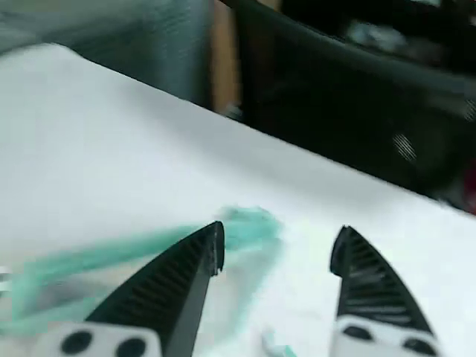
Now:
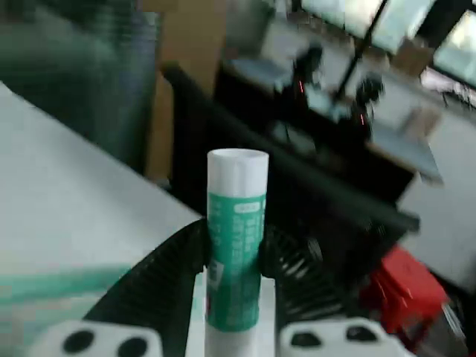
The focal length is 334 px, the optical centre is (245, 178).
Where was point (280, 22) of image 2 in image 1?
out of view
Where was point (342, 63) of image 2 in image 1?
out of view
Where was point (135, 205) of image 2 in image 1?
[207, 138]
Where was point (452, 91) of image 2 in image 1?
out of view
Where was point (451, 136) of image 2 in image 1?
out of view
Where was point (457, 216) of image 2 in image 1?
out of view
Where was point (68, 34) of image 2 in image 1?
out of view
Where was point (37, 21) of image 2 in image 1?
out of view
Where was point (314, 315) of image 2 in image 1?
on the gripper
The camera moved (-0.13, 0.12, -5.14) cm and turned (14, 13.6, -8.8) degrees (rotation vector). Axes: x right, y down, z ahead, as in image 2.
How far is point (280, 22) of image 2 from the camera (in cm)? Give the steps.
In image 1: out of view, so can't triangulate
Estimated depth ≈ 220.1 cm
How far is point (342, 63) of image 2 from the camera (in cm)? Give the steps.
In image 1: out of view, so can't triangulate
Estimated depth ≈ 205.3 cm
